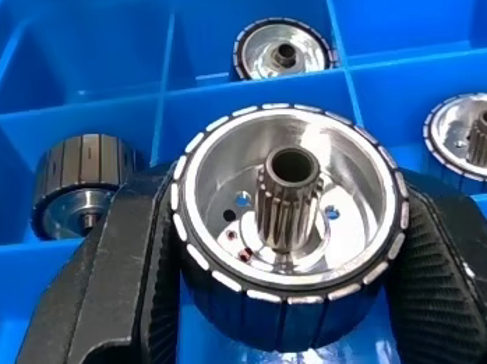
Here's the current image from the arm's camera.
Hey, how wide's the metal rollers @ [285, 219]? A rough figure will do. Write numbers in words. three centimetres
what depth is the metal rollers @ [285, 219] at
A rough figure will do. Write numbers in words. eight centimetres
